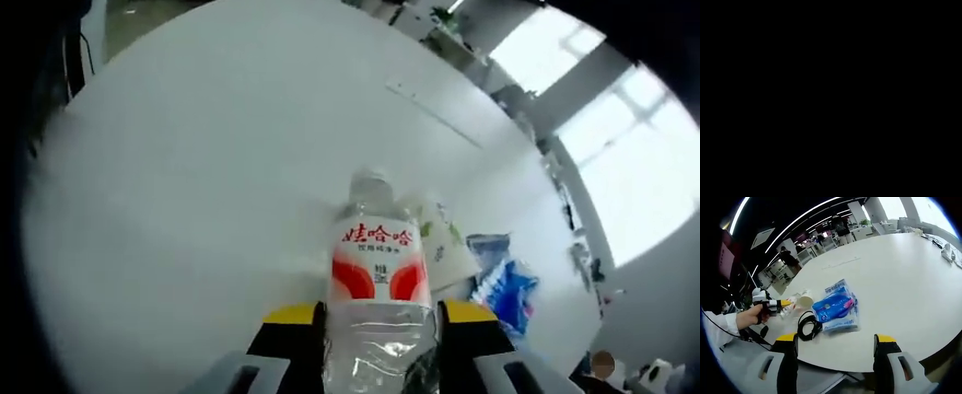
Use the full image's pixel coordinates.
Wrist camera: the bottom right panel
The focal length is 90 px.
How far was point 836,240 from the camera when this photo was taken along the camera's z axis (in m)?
2.716

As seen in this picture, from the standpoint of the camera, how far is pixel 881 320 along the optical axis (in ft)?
0.671

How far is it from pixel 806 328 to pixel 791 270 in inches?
167.90

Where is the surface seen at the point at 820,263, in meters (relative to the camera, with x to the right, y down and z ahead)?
(-0.140, -0.332, 0.794)

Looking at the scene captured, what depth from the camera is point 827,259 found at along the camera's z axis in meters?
0.770

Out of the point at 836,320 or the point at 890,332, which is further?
the point at 836,320

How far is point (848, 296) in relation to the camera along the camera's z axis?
283mm

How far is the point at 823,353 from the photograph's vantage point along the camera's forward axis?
8.19 inches

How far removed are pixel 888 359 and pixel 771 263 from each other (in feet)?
20.393

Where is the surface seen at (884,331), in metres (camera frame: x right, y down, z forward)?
(0.124, 0.086, 0.179)

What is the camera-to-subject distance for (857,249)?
2.123 feet

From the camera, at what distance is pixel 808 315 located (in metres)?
0.352

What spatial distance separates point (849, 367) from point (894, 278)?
0.332 metres

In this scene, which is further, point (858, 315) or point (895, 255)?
point (895, 255)

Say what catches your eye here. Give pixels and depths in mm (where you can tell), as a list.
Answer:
- blue plastic packet (837,307): 279 mm
- coiled black cable (807,326)

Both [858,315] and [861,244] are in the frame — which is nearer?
[858,315]

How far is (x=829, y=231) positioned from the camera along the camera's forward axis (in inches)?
105.20

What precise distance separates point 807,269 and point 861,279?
70.0cm
